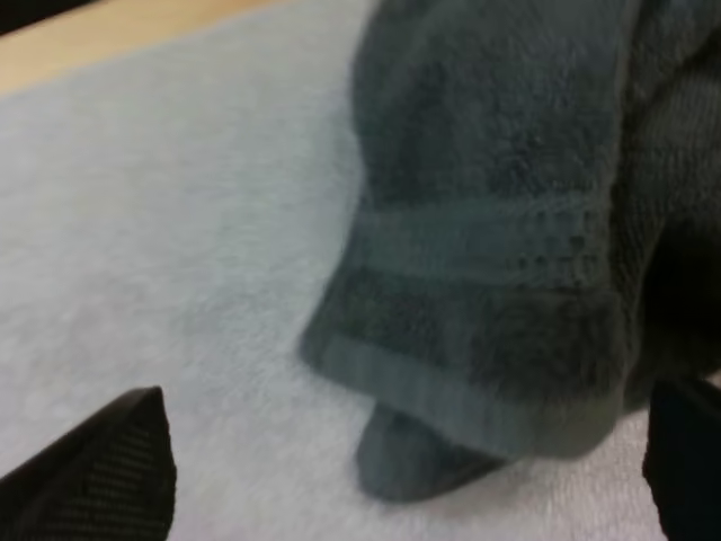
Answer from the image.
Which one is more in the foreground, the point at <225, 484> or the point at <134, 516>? It looks like the point at <134, 516> is nearer.
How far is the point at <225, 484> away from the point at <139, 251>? I get 12.4 centimetres.
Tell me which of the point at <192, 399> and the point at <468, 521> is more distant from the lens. The point at <192, 399> sits farther back.
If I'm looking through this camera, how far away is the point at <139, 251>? It's roughly 33.8 centimetres from the lens.
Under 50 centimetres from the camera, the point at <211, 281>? Yes
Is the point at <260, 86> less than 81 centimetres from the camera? Yes
